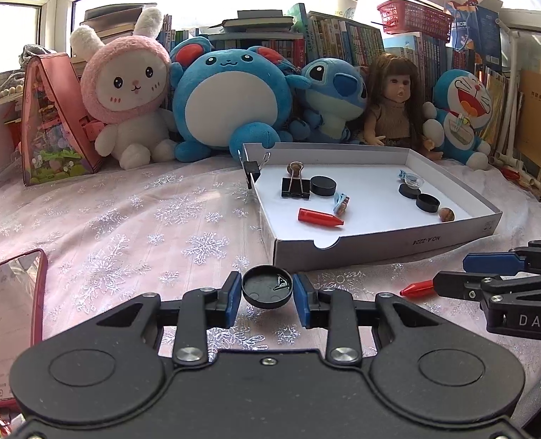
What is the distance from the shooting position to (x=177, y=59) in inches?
15.43

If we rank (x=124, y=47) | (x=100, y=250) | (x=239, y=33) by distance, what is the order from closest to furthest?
(x=100, y=250) < (x=124, y=47) < (x=239, y=33)

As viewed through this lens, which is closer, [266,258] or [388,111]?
[266,258]

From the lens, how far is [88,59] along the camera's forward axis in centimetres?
30.3

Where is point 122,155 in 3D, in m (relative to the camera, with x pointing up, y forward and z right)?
(0.108, 0.389, -0.251)

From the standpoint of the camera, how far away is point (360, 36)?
0.515 metres

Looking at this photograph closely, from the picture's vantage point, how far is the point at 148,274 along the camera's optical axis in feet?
0.641

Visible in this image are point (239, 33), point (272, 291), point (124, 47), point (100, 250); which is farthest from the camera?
point (239, 33)

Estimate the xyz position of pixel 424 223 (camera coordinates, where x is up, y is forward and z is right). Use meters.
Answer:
(-0.005, 0.277, 0.184)

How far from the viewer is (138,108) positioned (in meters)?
0.372

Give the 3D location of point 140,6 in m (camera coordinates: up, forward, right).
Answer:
(0.470, 0.384, -0.288)

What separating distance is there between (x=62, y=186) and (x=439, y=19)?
37.88 inches

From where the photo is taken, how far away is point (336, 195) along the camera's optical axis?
304 mm

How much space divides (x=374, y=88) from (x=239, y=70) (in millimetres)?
269

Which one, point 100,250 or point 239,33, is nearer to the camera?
point 100,250

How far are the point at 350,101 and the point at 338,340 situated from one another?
460 millimetres

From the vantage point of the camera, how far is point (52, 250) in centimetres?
20.0

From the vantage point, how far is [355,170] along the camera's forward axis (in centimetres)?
39.2

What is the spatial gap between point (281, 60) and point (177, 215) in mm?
349

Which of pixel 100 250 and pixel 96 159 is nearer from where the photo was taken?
pixel 100 250

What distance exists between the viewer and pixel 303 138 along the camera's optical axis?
1.494ft

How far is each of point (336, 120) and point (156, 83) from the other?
328 mm

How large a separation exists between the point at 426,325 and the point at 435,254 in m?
0.186
